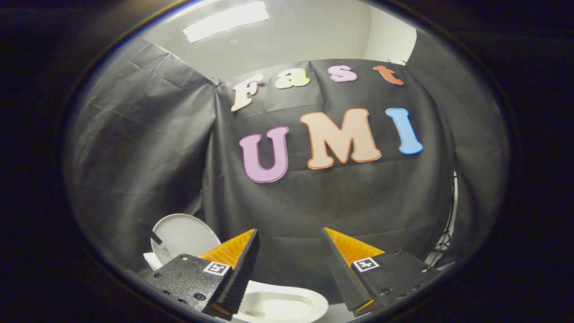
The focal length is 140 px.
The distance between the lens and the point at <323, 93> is 752 mm.
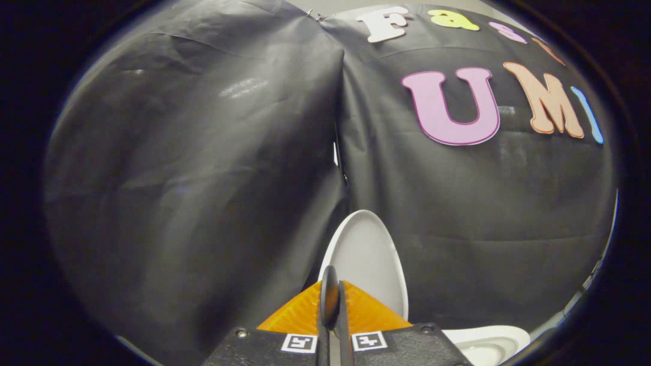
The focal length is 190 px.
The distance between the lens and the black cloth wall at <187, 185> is 236 mm.
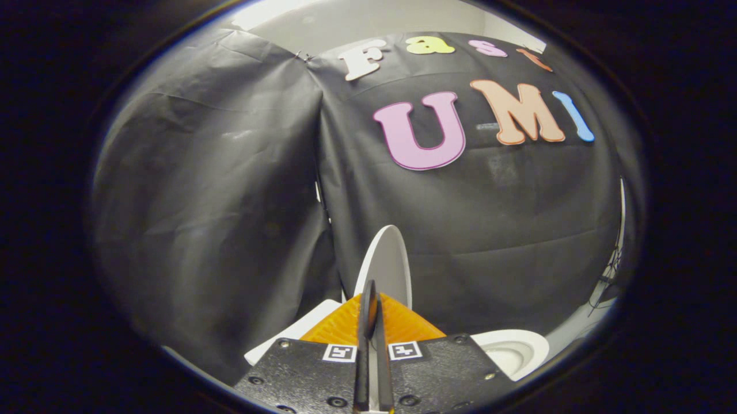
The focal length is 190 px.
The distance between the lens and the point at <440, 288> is 499 mm.
